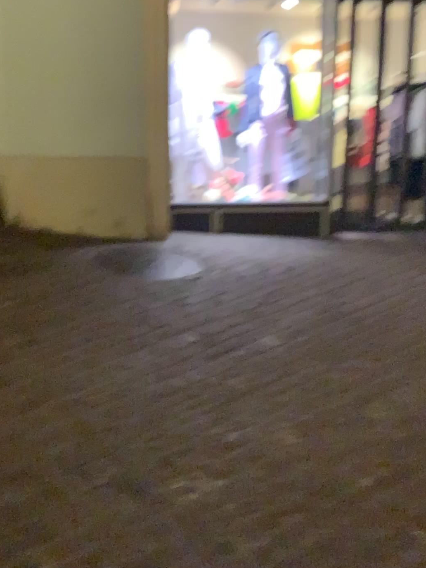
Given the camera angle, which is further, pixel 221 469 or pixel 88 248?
pixel 88 248

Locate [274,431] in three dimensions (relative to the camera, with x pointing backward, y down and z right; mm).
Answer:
(-2530, 549, 229)

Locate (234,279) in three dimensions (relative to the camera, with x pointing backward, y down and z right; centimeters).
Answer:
(-423, -3, 13)

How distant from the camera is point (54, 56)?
15.3 ft

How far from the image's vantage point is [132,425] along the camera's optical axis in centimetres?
249

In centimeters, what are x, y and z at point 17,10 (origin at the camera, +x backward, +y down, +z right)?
(-456, -194, -139)

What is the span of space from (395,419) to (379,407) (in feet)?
0.32

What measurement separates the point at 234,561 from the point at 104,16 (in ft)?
12.9

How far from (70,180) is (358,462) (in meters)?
3.24

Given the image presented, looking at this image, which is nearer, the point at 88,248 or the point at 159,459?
the point at 159,459

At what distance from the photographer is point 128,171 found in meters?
4.91

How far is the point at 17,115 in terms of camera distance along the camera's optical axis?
15.4 feet

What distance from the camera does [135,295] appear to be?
3.82 meters

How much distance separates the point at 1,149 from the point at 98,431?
300cm

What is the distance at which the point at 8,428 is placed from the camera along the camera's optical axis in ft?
7.83

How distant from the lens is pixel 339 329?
3.53 m

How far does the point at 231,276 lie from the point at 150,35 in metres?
1.88

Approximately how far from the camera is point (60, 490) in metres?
2.09

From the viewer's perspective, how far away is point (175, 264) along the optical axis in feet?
14.7

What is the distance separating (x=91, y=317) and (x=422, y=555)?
6.60 feet
